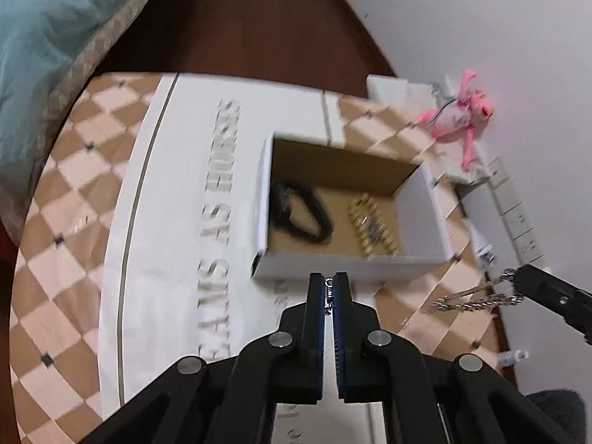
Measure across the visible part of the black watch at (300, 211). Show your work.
True size ≈ 5.5 cm
Opposite edges: (292, 235), (309, 187)
Apparent size = sqrt((309 - 292)^2 + (235 - 187)^2) = 51 px
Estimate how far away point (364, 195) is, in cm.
34.7
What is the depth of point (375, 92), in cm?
95.8
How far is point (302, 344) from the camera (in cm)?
7.9
